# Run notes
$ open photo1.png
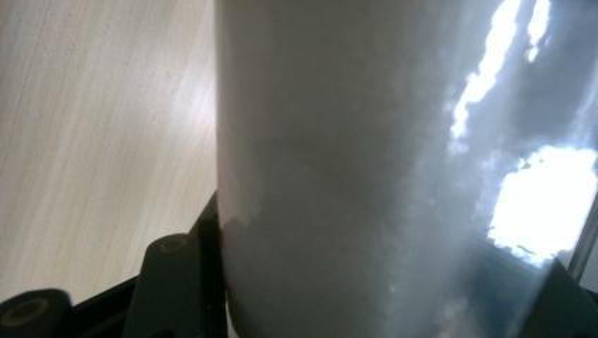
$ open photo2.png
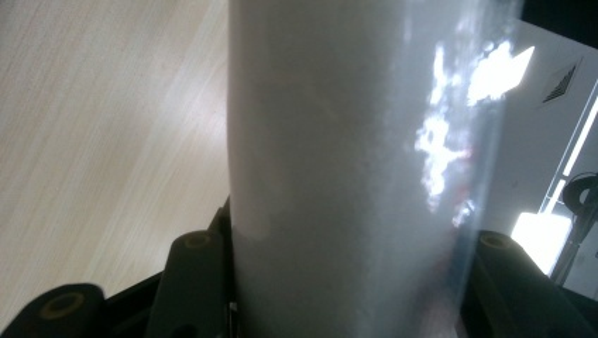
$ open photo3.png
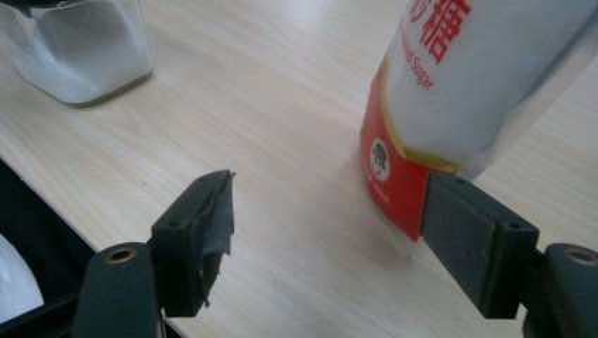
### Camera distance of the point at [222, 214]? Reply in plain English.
The distance between the lens and the point at [222, 214] is 3in.

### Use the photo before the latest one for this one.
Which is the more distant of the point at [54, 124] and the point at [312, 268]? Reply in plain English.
Between the point at [54, 124] and the point at [312, 268], the object deeper in the scene is the point at [54, 124].

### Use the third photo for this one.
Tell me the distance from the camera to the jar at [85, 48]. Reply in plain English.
Seen from the camera, the jar at [85, 48] lies at a depth of 8in.

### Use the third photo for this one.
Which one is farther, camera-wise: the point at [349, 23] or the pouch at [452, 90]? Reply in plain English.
Out of the point at [349, 23] and the pouch at [452, 90], the one further from the camera is the point at [349, 23].

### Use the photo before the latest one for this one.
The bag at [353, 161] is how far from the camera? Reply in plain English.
The distance between the lens and the bag at [353, 161] is 2in.

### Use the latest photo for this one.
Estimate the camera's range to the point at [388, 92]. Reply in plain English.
The point at [388, 92] appears at a camera distance of 6in.

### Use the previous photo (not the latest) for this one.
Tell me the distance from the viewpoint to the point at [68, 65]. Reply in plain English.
The distance between the camera and the point at [68, 65] comes out to 6in.

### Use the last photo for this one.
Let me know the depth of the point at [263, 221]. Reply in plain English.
The range from the camera to the point at [263, 221] is 7in.

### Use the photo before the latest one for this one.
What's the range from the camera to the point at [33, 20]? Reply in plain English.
From the lens, the point at [33, 20] is about 5in away.

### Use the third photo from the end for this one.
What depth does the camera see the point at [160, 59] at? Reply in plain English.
From the lens, the point at [160, 59] is about 8in away.

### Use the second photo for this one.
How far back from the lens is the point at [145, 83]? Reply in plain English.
The z-distance from the camera to the point at [145, 83] is 8in.

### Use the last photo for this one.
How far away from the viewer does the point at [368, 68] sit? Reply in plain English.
From where the picture was taken, the point at [368, 68] is about 12in away.

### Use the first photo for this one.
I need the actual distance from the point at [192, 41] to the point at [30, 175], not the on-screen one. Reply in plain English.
The distance of the point at [192, 41] from the point at [30, 175] is about 6in.

